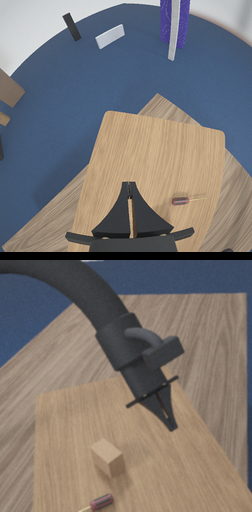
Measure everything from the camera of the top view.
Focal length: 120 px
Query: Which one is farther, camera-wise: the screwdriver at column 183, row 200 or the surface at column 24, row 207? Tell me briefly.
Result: I'd go with the surface at column 24, row 207.
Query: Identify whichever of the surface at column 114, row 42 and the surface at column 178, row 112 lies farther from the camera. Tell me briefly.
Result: the surface at column 114, row 42
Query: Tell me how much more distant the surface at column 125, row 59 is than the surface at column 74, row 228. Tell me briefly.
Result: Roughly 118.6 cm farther from the camera.
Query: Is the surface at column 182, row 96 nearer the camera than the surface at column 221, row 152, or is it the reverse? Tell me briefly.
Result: The surface at column 221, row 152 is nearer the lens.
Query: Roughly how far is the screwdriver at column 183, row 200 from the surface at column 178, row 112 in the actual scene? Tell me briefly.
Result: Approximately 26.1 cm.
